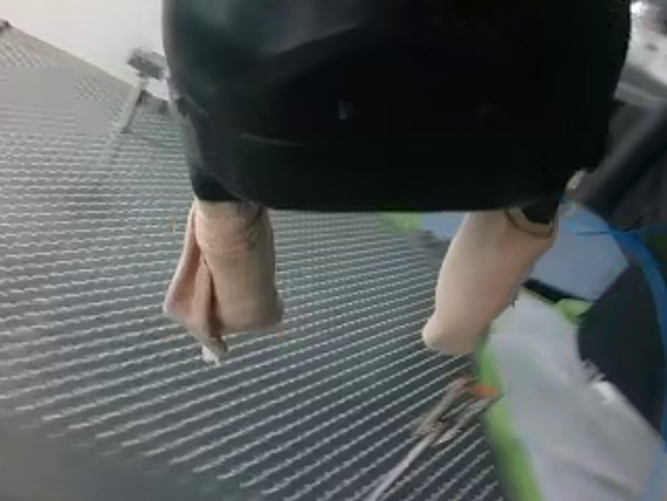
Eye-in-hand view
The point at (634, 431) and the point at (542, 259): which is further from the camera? Probably the point at (542, 259).
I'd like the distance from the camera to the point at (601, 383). Close to 107.2 centimeters.
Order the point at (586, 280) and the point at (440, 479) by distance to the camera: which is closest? The point at (440, 479), by the look of it.
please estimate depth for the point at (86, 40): Roughly 102.6 centimeters.
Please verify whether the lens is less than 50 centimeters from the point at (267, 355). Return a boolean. False
